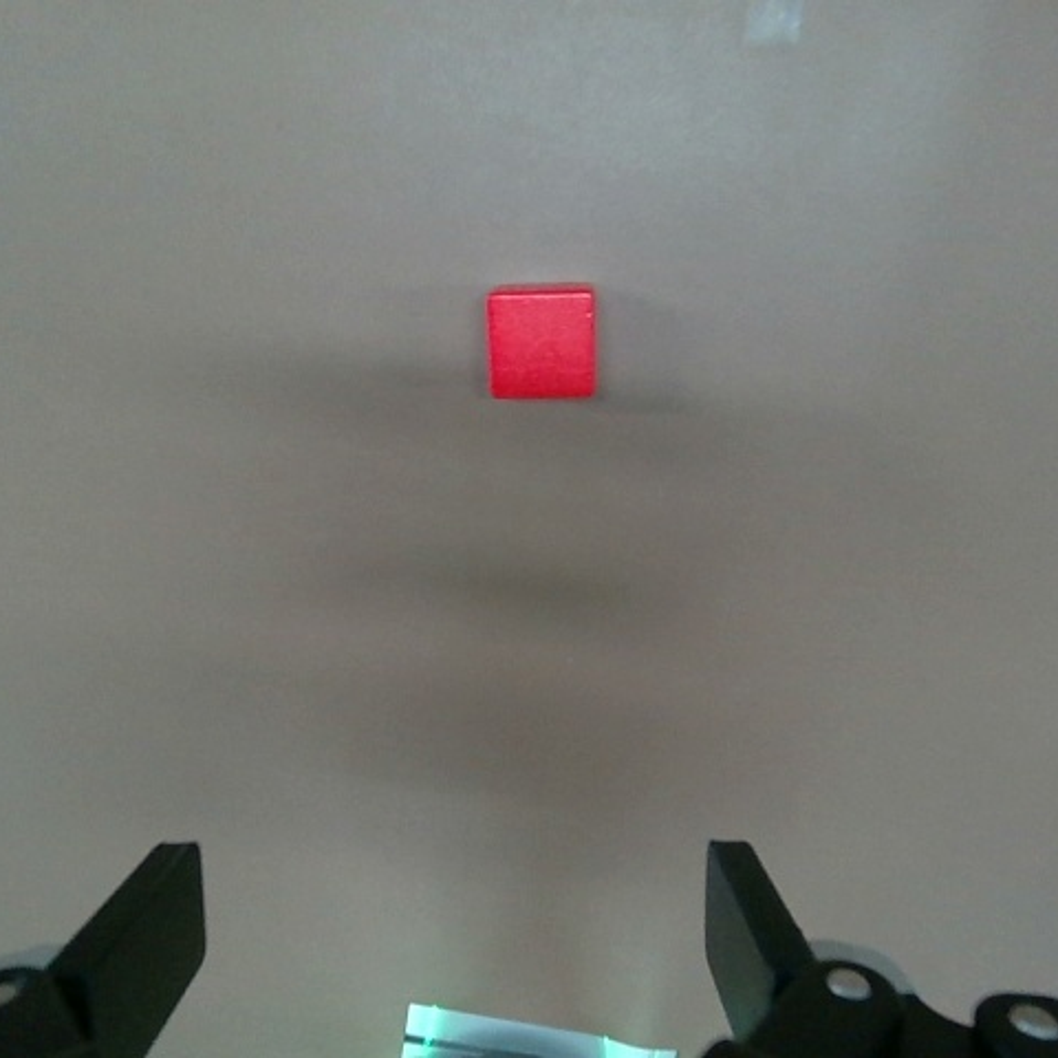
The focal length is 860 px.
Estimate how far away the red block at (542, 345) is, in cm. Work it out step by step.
True size ≈ 5.0 cm
Endpoints: (542, 287), (542, 397)
Size in the image = 397 − 287 = 110 px
Distance = focal length × true size ÷ size in the image = 860 × 5.0 ÷ 110 = 39.1 cm
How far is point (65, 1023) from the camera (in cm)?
9.8
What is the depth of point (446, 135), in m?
0.41
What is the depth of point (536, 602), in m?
0.49
